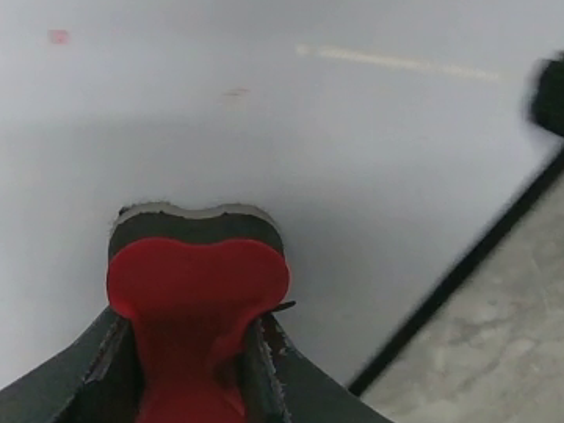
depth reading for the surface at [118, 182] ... 13.0 cm
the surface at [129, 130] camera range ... 12.4 cm
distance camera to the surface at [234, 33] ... 11.6 cm
